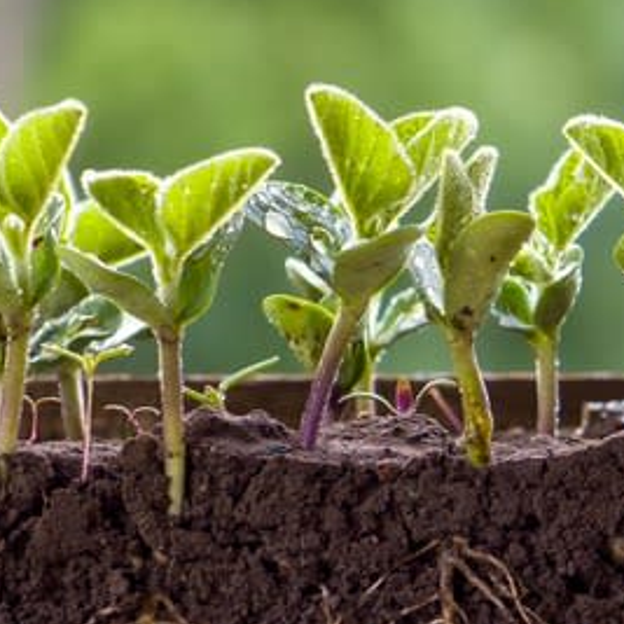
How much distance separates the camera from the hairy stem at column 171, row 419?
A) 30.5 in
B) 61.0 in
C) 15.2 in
C
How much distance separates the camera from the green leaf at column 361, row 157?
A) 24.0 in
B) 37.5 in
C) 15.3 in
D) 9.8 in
C
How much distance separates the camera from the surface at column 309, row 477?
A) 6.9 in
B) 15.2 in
B
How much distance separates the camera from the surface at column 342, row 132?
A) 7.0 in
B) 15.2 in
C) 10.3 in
B
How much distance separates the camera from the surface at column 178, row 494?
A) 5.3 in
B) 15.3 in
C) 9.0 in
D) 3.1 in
B
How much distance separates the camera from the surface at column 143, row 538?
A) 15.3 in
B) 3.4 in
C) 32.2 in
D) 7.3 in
A
